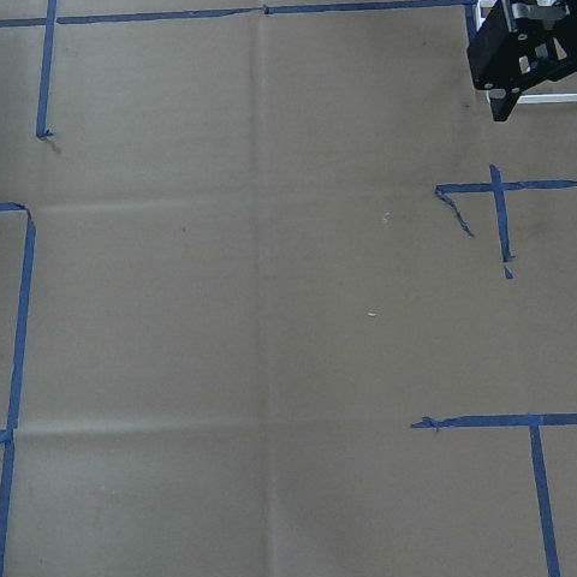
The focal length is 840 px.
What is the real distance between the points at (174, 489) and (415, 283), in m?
0.30
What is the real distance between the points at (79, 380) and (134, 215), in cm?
17.9
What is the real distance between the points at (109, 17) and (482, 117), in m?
0.44
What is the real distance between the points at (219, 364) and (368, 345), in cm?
14.5
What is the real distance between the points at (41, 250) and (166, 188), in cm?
14.6
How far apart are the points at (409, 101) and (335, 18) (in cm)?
13.9
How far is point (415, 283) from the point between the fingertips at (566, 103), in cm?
32.6
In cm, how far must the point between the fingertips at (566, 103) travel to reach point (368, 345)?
34.6
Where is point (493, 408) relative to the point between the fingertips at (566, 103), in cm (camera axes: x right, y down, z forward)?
2.3, 25.3, 23.6
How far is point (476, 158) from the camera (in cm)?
89.3
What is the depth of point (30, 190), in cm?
90.4
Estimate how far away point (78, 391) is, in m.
0.81
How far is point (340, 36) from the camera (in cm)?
96.2
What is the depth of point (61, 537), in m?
0.76
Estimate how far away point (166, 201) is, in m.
0.89
